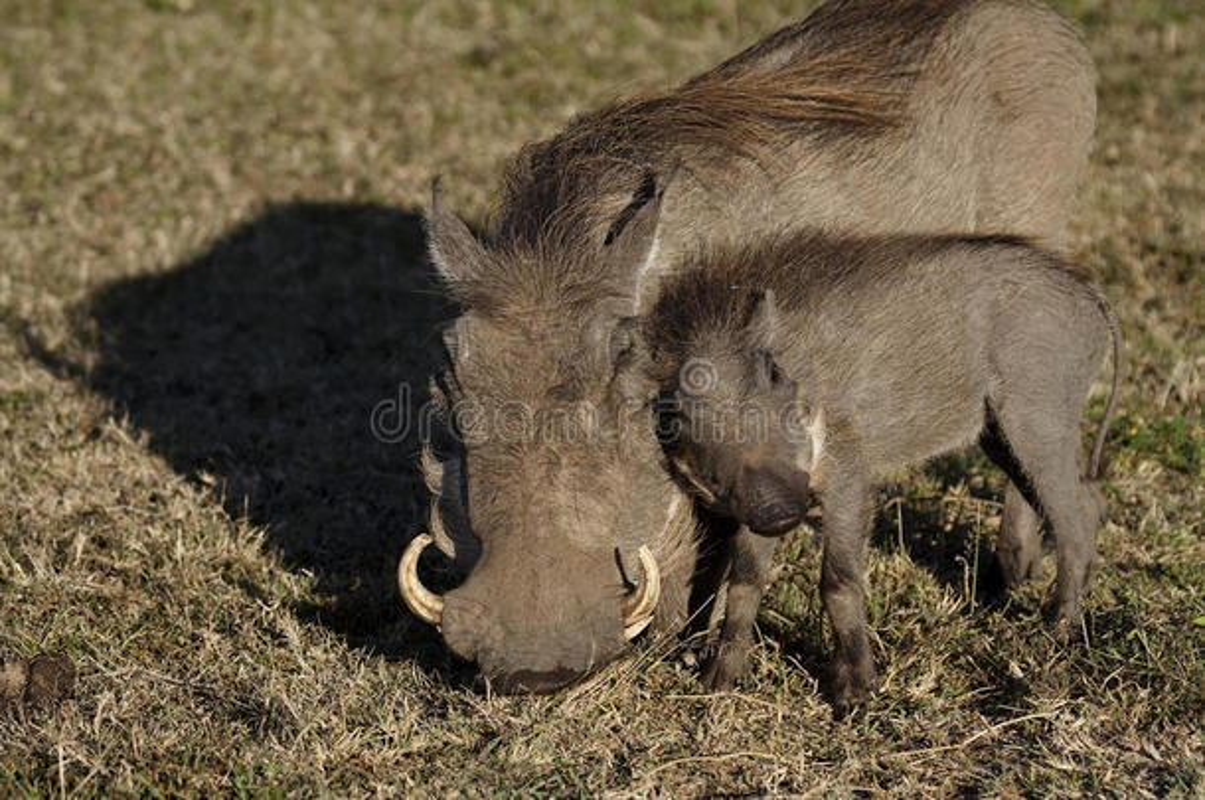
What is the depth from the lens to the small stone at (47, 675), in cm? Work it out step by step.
Edges: (49, 651), (49, 703)
Physical size across the line of sight ≈ 12.7 cm
Size in the image = 703 - 651 = 52 px
Focal length ≈ 2680 px
Distance from the camera = focal length * physical size / size in the image = 2680 * 12.7 / 52 = 654.5 cm
